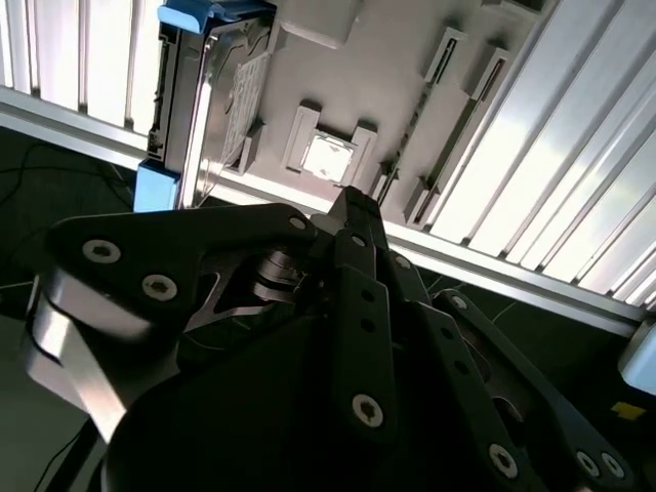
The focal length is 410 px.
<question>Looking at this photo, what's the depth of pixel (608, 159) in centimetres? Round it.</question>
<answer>about 33cm</answer>
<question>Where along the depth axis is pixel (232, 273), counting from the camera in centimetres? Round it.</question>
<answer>about 10cm</answer>
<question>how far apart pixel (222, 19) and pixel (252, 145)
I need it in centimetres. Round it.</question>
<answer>about 13cm</answer>
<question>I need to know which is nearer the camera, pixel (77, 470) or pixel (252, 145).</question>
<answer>pixel (252, 145)</answer>
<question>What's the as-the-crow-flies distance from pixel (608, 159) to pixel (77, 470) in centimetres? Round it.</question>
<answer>about 116cm</answer>
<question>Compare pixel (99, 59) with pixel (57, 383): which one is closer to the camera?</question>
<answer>pixel (57, 383)</answer>
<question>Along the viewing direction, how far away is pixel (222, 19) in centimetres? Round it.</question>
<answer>about 18cm</answer>
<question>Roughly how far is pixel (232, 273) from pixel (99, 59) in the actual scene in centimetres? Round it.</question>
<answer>about 30cm</answer>
